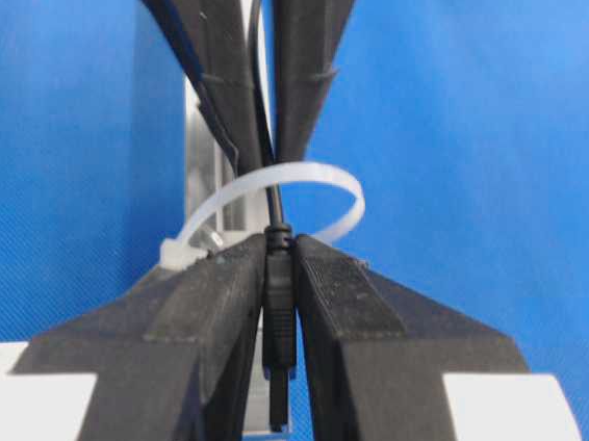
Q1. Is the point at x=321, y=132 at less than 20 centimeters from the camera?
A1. No.

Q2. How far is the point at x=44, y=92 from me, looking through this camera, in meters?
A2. 0.262 meters.

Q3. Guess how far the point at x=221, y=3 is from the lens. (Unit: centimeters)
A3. 14.3 centimeters.

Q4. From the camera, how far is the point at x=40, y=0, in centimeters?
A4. 28.5 centimeters.

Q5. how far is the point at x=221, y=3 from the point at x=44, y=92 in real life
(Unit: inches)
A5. 5.7 inches.

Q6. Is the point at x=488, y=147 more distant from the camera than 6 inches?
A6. Yes.

